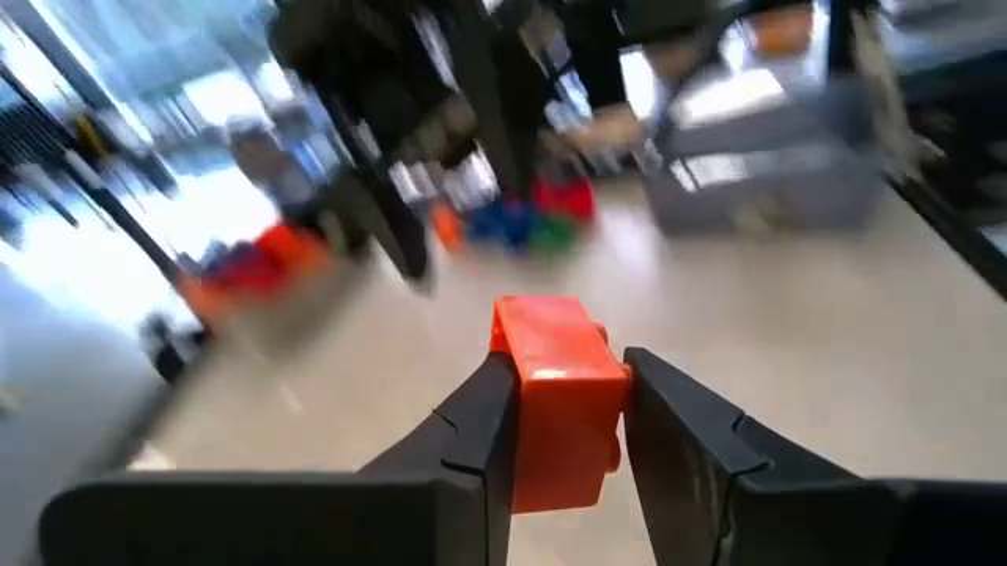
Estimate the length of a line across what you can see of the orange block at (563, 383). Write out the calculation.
Real size ~ 4.3 cm
Edge pixels: (551, 296), (580, 506)
Size in the image = sqrt((580 - 551)**2 + (506 - 296)**2) = 212 px
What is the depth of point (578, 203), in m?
0.539
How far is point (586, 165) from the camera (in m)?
0.599
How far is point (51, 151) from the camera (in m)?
2.758
